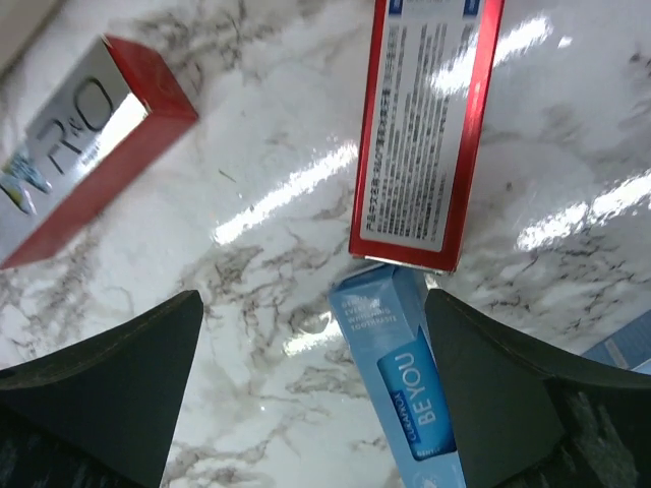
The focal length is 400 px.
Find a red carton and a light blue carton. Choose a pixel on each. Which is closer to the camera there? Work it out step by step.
Red carton: at (432, 46), depth ≈ 15.0 cm
Light blue carton: at (376, 304), depth ≈ 19.7 cm
Comparison: 15.0 < 19.7
Closer to the camera: red carton
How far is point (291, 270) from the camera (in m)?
0.245
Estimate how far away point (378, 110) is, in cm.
16.3
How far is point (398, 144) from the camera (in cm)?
16.4
